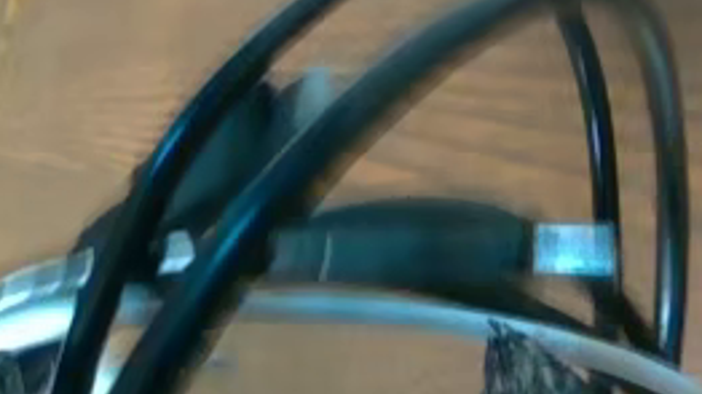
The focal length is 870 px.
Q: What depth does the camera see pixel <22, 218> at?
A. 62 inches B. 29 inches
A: B
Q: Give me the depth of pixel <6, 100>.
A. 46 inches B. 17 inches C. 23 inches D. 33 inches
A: D
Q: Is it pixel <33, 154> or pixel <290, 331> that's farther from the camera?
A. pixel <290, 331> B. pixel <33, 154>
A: B
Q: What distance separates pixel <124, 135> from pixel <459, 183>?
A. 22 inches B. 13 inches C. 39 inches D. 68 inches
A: B
